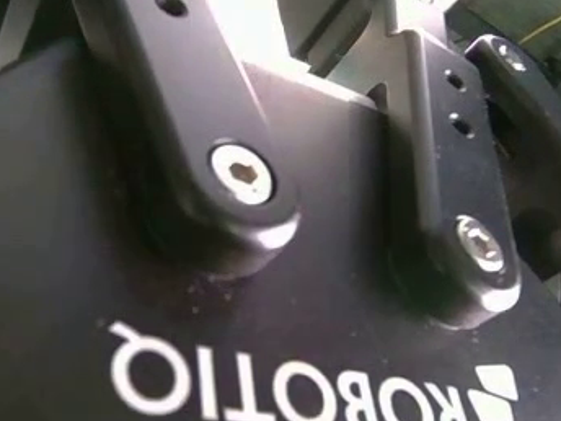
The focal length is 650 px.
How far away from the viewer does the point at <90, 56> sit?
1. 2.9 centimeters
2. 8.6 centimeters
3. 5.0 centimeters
2. 8.6 centimeters
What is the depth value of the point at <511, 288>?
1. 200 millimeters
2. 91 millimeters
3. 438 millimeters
2. 91 millimeters
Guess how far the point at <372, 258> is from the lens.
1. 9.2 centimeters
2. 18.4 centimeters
1. 9.2 centimeters
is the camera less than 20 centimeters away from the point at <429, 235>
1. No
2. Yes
2. Yes
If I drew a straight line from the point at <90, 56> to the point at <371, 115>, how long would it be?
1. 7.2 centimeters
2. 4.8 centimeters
2. 4.8 centimeters
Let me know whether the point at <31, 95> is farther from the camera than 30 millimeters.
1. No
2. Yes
2. Yes
